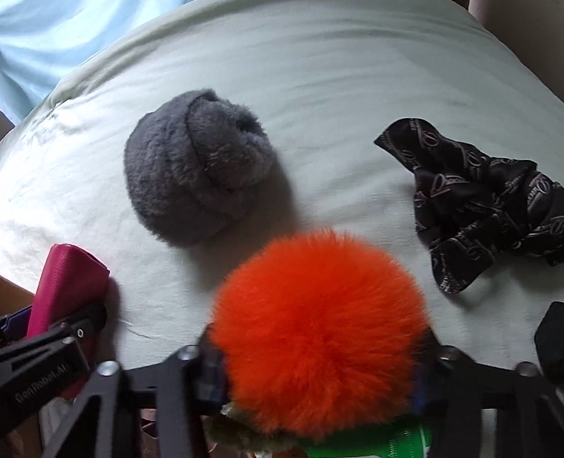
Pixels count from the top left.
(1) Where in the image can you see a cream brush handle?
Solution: I don't see a cream brush handle.
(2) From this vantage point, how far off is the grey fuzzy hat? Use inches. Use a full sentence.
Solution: The grey fuzzy hat sits 4.6 inches from the camera.
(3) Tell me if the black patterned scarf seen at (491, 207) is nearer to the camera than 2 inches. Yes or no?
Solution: No.
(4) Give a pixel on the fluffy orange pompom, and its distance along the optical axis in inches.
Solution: (320, 327), 2.9 inches
